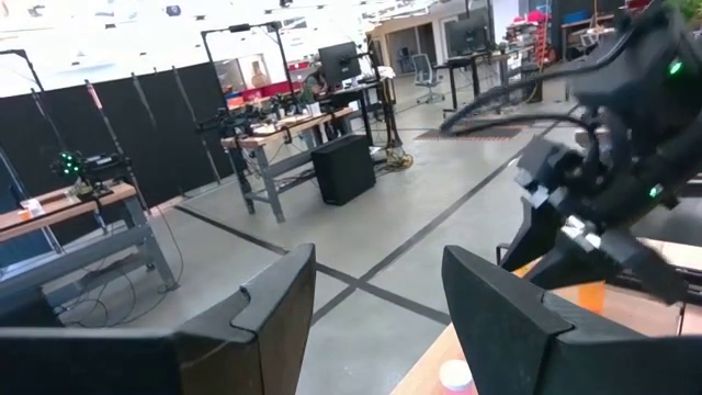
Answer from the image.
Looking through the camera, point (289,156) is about 3.8 meters away.
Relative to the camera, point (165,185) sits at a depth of 4.3 meters.
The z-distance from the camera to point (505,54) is 5.1 meters.
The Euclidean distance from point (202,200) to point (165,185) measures 0.5 meters.
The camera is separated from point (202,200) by 4.5 meters.
